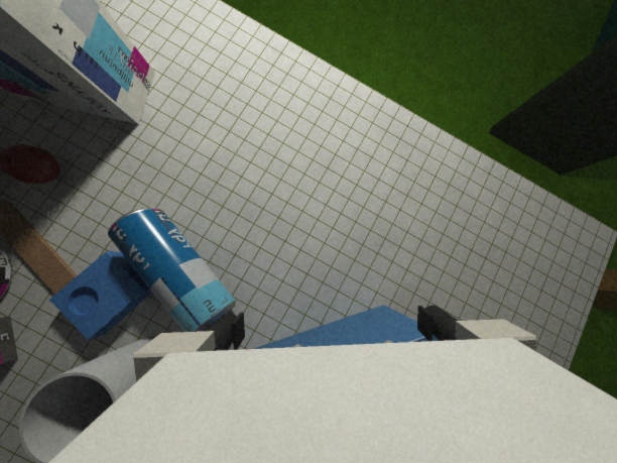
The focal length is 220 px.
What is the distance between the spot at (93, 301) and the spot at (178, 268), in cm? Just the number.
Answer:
11
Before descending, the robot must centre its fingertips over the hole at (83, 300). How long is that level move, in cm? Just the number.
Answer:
24
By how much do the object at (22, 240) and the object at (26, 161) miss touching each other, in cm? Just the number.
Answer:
4
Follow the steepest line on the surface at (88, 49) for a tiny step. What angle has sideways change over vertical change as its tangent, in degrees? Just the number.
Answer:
0
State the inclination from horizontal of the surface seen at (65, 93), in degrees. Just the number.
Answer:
90
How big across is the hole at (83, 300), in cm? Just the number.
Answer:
3
